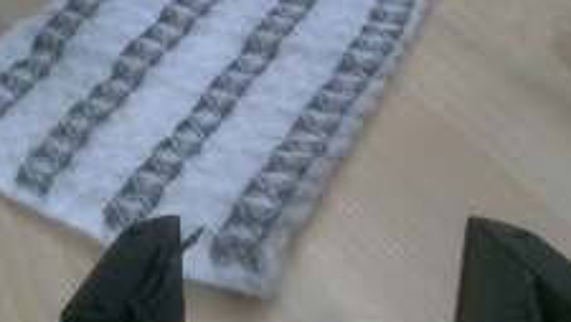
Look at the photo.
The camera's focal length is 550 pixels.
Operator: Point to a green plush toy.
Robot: I'd need a view that shows the green plush toy, and this one doesn't.
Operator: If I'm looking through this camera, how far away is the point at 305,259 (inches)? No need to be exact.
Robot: 6 inches.
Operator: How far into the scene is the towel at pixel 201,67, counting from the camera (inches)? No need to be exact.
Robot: 8 inches.
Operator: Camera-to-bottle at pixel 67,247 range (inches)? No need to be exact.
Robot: No bottle in view, so I can't say.
